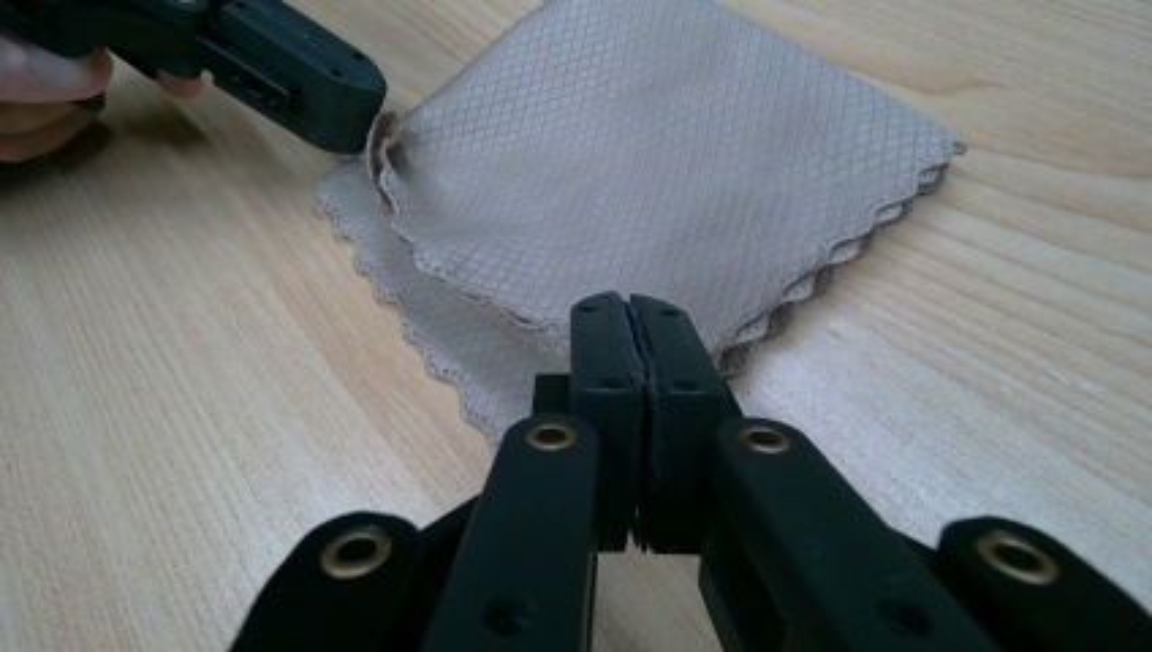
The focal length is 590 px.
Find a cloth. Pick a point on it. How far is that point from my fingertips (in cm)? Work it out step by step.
Where the fingertips would meet: pixel (621, 360), depth: about 11.2 cm
Cloth: pixel (650, 156), depth: about 15.0 cm
Ahead = object depth - fingertip depth = 15.0 - 11.2 = 3.8 cm
Right of the fingertips: about 1.0 cm
Down from the fingertips: about -5.0 cm
Distance = sqrt(ahead^2 + right^2 + down^2) = sqrt(3.8^2 + 1.0^2 + (-5.0)^2) = 6.4 cm
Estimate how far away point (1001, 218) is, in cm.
13.4
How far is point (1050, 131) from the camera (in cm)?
14.5
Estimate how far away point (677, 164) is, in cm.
14.6
